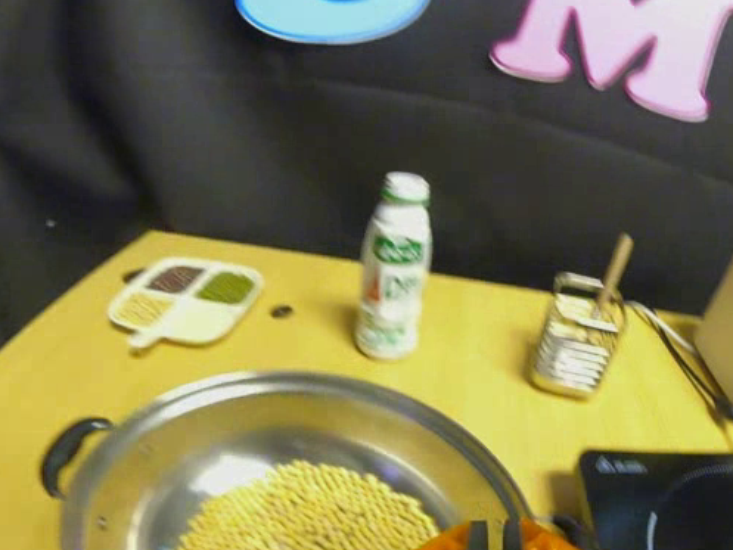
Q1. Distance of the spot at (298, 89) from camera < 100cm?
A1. yes

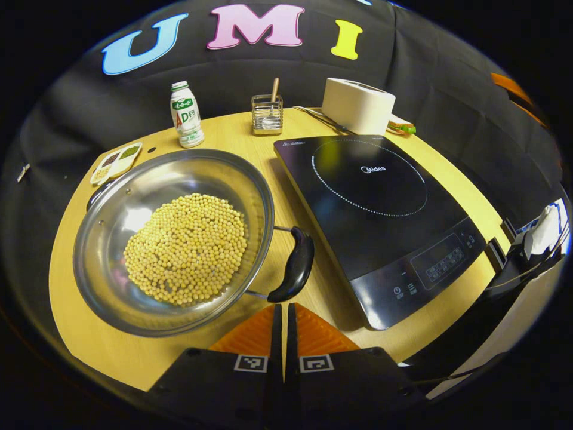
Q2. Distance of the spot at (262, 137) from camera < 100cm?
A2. yes

